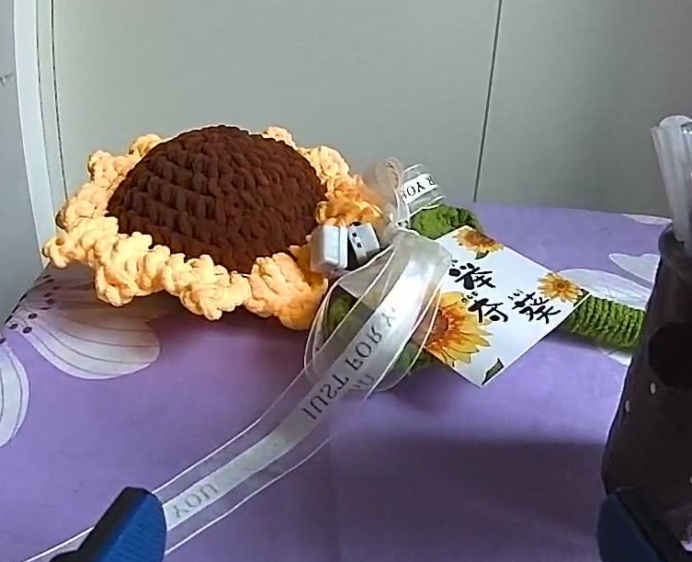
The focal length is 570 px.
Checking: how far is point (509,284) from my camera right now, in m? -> Estimated at 0.291 m.
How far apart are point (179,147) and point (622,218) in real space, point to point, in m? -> I get 0.404 m.
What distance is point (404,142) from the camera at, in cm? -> Around 66.5 cm.
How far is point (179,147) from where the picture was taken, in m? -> I'd say 0.309 m.
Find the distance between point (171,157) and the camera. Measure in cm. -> Roughly 30.5 cm.
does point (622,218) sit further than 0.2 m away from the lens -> Yes
